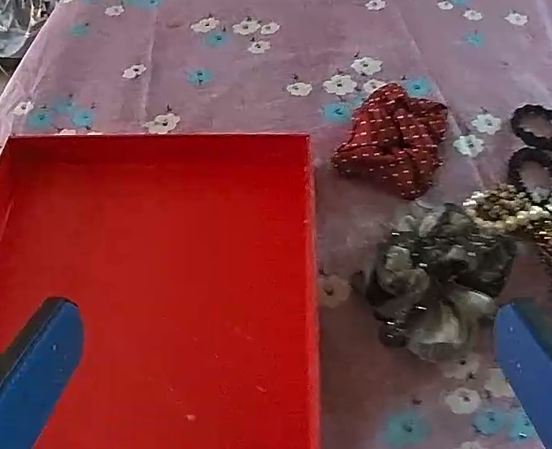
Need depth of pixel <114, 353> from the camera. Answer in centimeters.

around 28.4 centimeters

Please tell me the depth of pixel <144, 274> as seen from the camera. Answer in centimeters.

around 31.2 centimeters

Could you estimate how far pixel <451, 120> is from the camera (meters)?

around 0.381 meters

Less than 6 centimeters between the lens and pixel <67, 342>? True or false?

false

